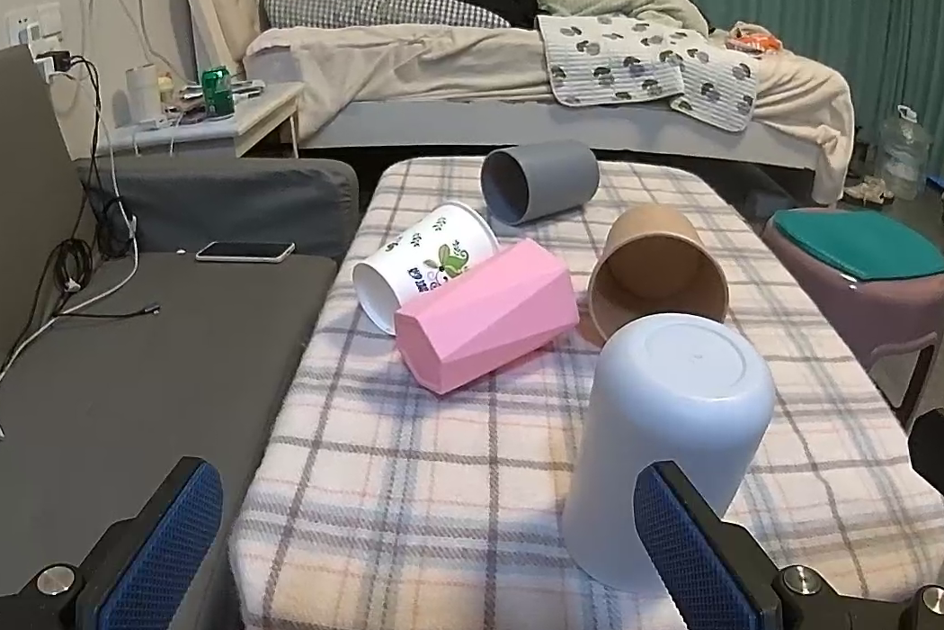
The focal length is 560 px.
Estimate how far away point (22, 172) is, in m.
0.71
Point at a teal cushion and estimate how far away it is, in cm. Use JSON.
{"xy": [868, 247], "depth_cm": 55.7}
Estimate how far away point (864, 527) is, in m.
0.20
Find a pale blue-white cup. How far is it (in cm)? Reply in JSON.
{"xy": [683, 389], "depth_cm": 16.2}
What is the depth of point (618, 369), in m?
0.18
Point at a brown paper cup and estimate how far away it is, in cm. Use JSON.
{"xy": [654, 267], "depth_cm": 37.6}
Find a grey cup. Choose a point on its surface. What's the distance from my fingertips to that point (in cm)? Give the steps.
Where the fingertips would meet: at (424, 458), depth ≈ 13.1 cm
Grey cup: at (529, 182), depth ≈ 46.2 cm
Forward = object depth - fingertip depth = 46.2 - 13.1 = 33.1 cm
Right of the fingertips ≈ 8.9 cm
Down from the fingertips ≈ -14.7 cm
Straight-line distance = sqrt(forward^2 + right^2 + down^2) = sqrt(33.1^2 + 8.9^2 + (-14.7)^2) = 37.3 cm
